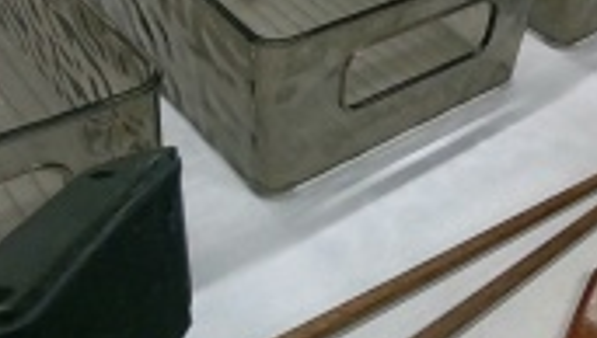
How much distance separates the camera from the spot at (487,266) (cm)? 29 centimetres
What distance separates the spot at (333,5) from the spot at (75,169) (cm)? 21 centimetres
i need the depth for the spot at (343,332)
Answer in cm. 26 centimetres
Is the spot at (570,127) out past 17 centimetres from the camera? yes
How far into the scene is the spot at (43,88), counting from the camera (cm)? 35 centimetres
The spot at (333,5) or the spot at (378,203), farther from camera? the spot at (333,5)
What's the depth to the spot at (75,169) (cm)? 24 centimetres
